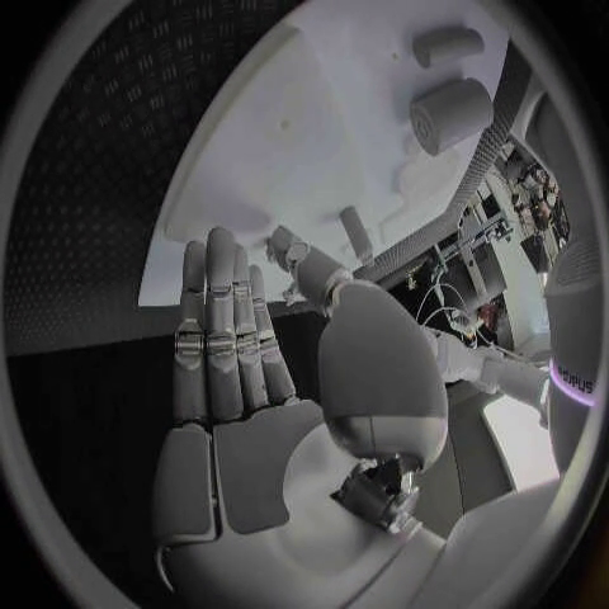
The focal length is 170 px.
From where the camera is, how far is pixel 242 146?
6.6 cm

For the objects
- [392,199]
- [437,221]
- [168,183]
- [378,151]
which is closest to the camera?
[168,183]

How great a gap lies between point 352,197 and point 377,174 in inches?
1.20

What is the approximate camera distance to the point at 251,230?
0.396 feet

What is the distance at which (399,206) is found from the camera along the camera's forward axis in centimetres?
18.9

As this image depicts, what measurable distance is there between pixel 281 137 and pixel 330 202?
0.070 meters

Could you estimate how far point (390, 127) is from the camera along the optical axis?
85 millimetres

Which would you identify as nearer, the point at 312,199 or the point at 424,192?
the point at 312,199

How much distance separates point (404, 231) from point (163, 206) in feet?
1.189

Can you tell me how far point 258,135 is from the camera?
6.4cm

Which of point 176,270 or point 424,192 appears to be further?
point 424,192

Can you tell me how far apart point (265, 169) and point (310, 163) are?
0.028 metres

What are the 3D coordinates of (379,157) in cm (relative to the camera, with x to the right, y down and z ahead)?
(6.5, -9.4, 10.9)

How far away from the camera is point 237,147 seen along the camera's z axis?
6.5cm

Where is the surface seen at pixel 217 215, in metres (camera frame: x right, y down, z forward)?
(-0.052, -0.044, 0.094)

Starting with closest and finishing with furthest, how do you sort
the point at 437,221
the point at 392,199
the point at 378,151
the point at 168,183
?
the point at 168,183 < the point at 378,151 < the point at 392,199 < the point at 437,221

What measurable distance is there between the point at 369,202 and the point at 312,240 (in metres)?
0.072

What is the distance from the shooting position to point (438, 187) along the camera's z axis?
17.0 cm

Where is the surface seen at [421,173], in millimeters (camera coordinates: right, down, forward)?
(135, -115, 138)

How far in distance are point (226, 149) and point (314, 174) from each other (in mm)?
57

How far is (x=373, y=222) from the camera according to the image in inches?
8.13

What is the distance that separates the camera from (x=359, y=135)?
0.086m

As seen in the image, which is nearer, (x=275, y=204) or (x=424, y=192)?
(x=275, y=204)
